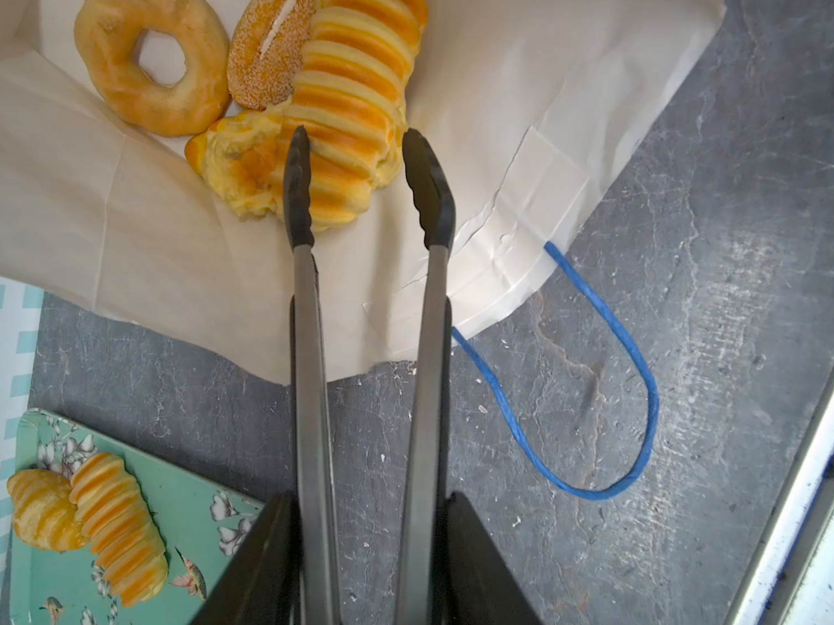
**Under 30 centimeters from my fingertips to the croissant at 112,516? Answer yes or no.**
no

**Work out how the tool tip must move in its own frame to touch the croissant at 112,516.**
25.3 centimeters to the left, then 25.8 centimeters down, then 18.8 centimeters forward

